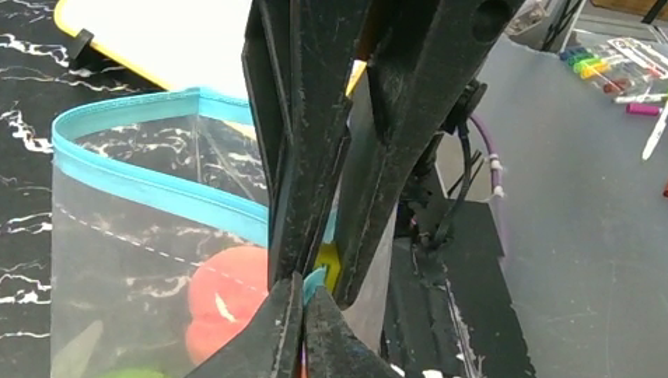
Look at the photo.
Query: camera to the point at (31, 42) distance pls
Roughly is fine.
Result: Approximately 0.60 m.
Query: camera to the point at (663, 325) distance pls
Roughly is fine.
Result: Approximately 0.53 m.
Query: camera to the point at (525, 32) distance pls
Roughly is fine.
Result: Approximately 0.81 m.
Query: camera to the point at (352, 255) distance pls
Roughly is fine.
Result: Approximately 0.15 m.
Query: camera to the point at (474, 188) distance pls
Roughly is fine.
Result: Approximately 0.60 m.
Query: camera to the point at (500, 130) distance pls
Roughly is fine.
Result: Approximately 0.67 m.
